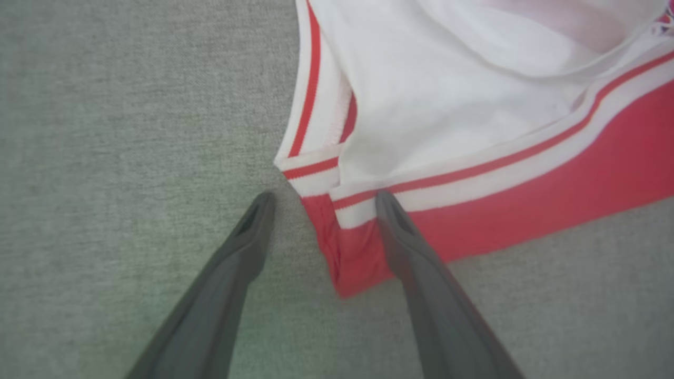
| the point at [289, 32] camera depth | 104 mm |
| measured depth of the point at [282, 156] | 100 mm |
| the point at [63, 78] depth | 99 mm |
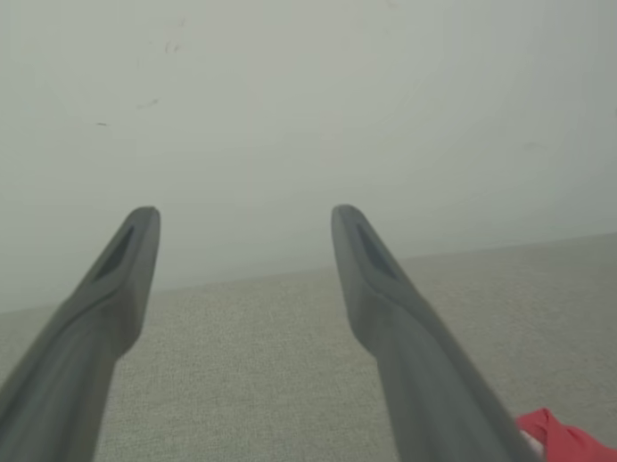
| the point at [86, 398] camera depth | 67 mm |
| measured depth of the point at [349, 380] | 341 mm |
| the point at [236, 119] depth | 587 mm |
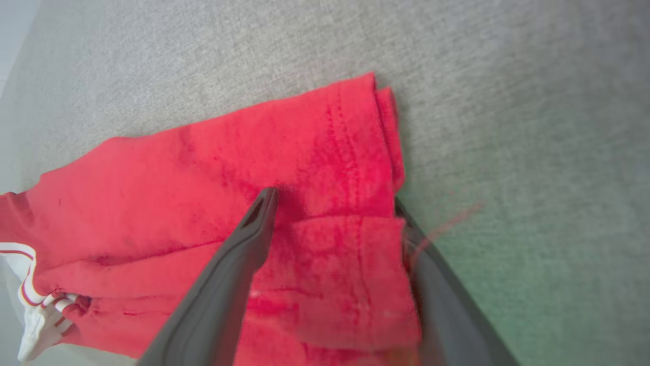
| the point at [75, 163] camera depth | 182 mm |
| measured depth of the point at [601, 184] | 68 mm |
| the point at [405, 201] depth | 92 mm |
